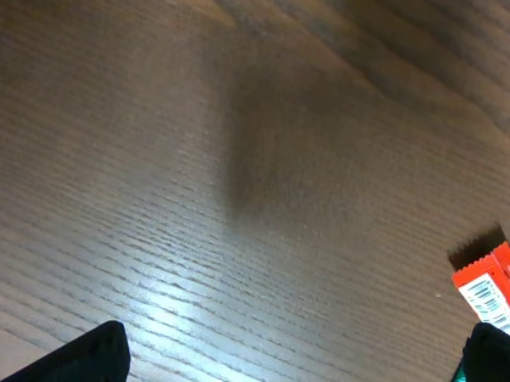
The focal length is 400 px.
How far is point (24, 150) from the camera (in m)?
0.187
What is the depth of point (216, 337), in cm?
20.2
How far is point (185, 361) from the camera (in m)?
0.202
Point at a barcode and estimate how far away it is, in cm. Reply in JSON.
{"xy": [481, 293], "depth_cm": 19.2}
